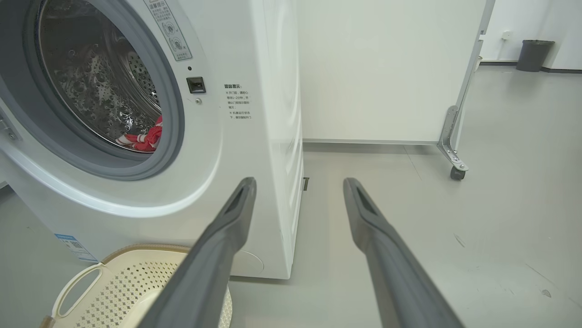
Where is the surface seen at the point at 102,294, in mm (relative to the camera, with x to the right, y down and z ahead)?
(-402, 243, 452)

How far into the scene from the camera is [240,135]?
32.3 centimetres

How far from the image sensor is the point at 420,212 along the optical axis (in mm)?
727

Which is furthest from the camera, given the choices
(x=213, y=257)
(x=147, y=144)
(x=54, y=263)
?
(x=54, y=263)

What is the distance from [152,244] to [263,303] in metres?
0.29

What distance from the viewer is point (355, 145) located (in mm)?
1150

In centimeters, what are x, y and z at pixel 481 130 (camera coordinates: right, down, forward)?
(106.2, -28.0, 119.4)

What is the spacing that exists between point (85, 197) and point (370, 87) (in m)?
0.94

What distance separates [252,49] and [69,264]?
825mm

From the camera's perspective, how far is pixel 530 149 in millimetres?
989

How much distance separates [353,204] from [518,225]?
0.88m

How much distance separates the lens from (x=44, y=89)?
1.313 feet

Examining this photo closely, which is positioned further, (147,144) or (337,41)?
(337,41)

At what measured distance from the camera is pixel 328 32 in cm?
78.5

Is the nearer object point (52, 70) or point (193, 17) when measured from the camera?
point (193, 17)

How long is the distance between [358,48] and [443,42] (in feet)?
0.96

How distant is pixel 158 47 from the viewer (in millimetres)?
285

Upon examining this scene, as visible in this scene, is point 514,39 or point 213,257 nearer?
point 213,257

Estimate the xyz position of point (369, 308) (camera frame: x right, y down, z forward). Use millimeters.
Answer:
(180, 291, 494)

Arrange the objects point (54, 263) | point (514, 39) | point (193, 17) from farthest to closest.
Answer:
point (514, 39)
point (54, 263)
point (193, 17)

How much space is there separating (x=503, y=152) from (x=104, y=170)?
4.798ft

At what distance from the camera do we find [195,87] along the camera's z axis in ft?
1.01

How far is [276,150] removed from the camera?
0.37 meters
